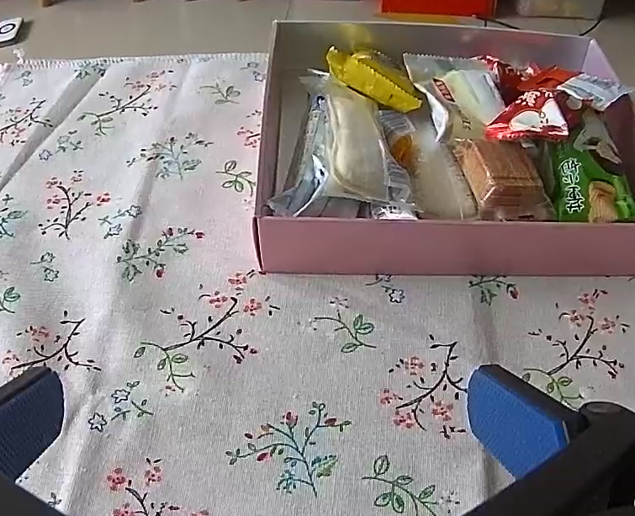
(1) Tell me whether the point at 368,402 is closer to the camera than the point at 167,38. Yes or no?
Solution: yes
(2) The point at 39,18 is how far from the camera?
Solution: about 116.1 cm
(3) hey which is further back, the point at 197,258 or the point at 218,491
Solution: the point at 197,258
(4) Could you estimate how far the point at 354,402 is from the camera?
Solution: about 29.5 cm
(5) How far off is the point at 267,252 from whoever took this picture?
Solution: about 32.8 cm
